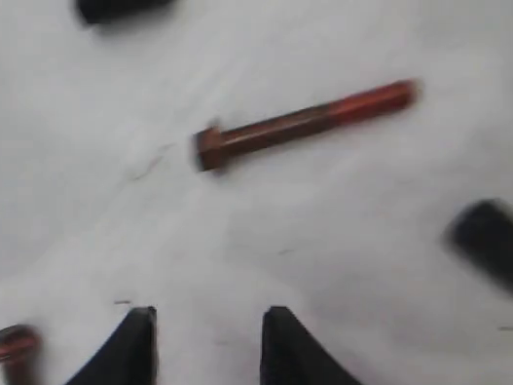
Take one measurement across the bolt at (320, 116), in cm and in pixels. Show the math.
Physical size ~ 8.6 cm
Edge pixels: (195, 152), (416, 89)
Size in the image = sqrt((416 - 195)**2 + (152 - 89)**2) = 230 px
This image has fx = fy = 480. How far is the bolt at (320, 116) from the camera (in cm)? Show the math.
Distance from the camera = focal length * physical size / size in the image = 480 * 8.6 / 230 = 17.9 cm
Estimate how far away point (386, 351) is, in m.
0.194
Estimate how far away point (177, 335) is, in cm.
20.8
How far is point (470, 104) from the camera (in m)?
0.182
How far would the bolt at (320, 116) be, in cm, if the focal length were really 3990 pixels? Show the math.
Distance from the camera = focal length * physical size / size in the image = 3990 * 8.6 / 230 = 149.2 cm
